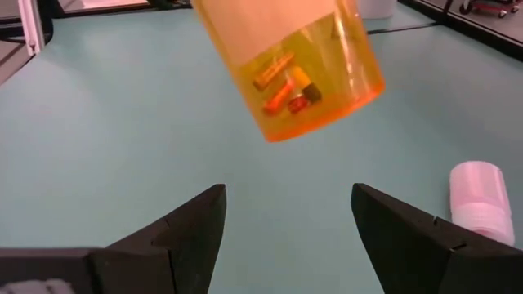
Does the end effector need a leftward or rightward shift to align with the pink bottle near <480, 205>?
right
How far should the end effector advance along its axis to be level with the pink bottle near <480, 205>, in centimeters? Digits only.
6.1
